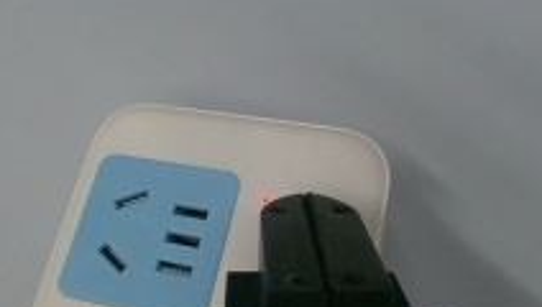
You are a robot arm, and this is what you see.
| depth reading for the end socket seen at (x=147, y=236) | 4.5 inches |
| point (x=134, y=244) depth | 4.5 inches |
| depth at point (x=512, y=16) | 6.4 inches |
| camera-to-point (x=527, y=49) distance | 6.2 inches |
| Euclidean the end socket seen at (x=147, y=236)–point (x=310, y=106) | 2.5 inches |
